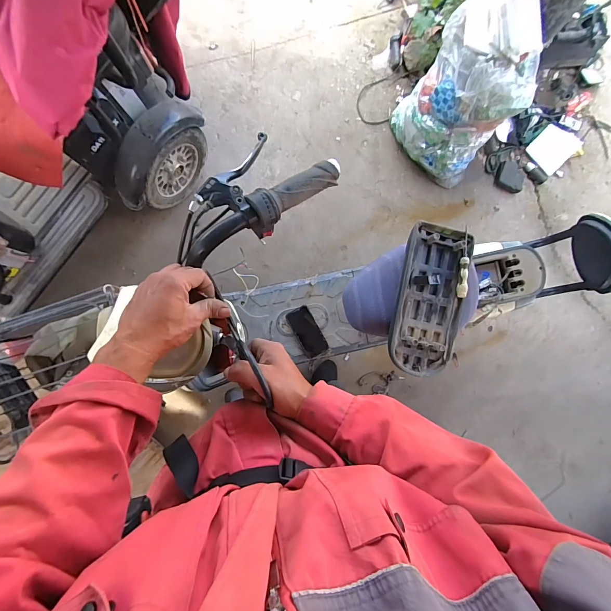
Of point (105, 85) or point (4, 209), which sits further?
point (4, 209)

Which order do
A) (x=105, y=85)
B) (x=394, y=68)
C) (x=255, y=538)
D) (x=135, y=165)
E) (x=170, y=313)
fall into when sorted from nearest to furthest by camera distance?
(x=255, y=538), (x=170, y=313), (x=105, y=85), (x=135, y=165), (x=394, y=68)

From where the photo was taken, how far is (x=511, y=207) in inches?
49.86

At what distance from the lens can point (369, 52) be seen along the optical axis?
4.322 feet

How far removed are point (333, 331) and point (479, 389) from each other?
68.6cm

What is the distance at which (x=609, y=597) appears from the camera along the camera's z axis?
7.92 inches

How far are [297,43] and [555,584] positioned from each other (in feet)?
5.430

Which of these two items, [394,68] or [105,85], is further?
[394,68]

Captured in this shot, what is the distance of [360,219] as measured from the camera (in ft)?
4.428

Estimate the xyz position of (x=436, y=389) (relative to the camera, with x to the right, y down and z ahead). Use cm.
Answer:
(52.0, 33.2, 126.9)

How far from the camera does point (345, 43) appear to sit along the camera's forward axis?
132.2cm

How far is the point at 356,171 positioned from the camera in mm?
1338

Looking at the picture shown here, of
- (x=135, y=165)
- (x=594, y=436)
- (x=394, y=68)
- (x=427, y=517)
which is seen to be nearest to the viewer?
(x=427, y=517)

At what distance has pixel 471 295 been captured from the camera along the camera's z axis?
0.664m

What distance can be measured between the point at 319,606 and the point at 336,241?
124.5 centimetres

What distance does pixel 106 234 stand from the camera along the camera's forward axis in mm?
1231

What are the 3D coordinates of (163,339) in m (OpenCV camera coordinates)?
(-0.152, 0.037, 0.362)

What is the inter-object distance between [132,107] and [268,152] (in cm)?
50.0

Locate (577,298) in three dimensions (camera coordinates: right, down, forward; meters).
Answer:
(1.002, -0.024, 1.174)

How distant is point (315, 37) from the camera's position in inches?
51.92

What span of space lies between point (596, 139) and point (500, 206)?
0.387 m

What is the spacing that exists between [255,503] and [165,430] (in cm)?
111.1
